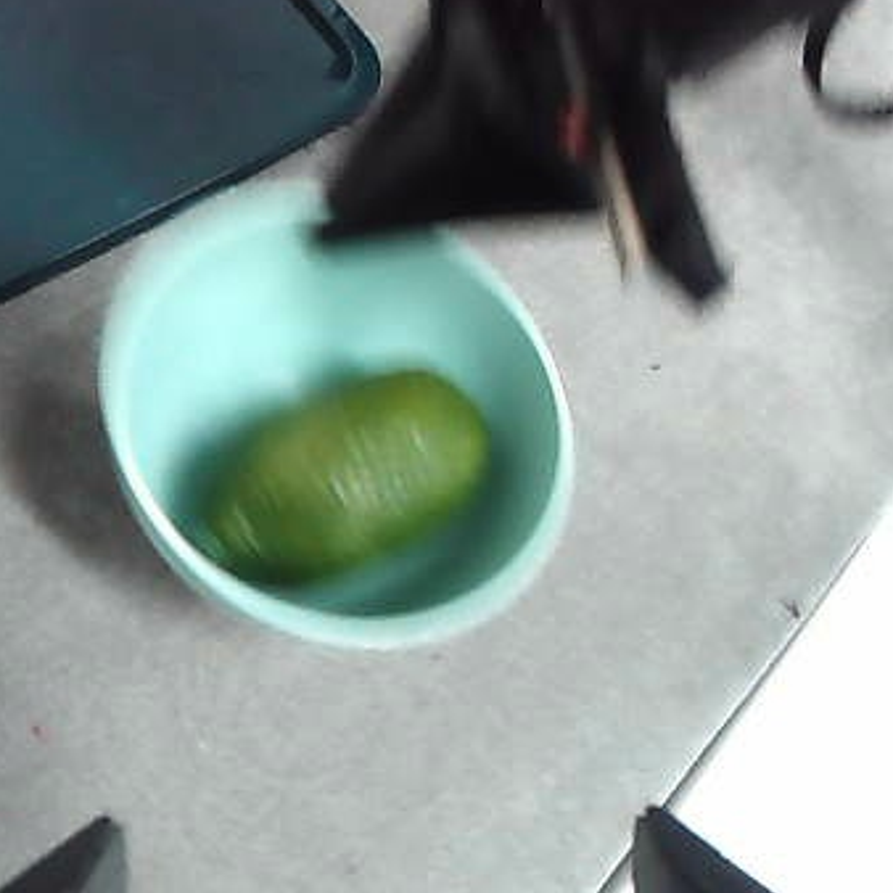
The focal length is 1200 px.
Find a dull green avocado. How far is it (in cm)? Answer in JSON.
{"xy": [350, 476], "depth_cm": 33.9}
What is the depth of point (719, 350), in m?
0.495
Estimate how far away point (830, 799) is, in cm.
42.2
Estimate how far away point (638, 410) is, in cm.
46.1
